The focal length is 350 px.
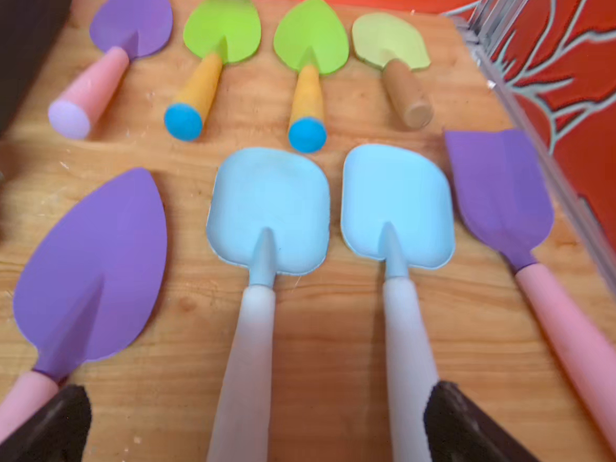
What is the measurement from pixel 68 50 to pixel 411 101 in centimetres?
28.8

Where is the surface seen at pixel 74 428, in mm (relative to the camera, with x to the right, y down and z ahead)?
(-60, 47, 86)

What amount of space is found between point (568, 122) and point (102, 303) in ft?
1.383

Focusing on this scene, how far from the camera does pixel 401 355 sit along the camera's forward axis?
18.2 cm

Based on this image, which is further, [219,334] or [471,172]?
[471,172]

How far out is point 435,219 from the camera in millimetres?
245

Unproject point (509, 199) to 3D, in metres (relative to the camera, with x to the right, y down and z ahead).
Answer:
(0.139, -0.022, 0.270)

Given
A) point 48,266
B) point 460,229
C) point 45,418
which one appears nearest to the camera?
point 45,418

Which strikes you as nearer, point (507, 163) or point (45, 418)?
point (45, 418)

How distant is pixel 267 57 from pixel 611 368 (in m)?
0.306

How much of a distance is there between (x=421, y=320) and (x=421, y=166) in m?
0.107

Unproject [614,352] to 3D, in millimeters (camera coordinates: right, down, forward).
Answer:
(151, 55, 207)

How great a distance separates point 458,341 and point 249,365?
120 mm

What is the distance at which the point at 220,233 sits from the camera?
204mm

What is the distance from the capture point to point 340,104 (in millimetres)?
304

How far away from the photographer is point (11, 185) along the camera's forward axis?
0.650 ft

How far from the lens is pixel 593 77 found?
0.348 m

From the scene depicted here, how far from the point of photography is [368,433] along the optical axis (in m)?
0.179

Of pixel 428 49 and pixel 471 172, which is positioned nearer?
pixel 471 172

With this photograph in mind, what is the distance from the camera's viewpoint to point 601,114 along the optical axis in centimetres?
34.0

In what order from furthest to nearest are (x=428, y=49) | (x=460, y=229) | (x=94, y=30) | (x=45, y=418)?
(x=428, y=49) → (x=94, y=30) → (x=460, y=229) → (x=45, y=418)

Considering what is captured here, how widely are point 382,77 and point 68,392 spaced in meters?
0.317

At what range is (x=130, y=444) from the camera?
15.2 cm
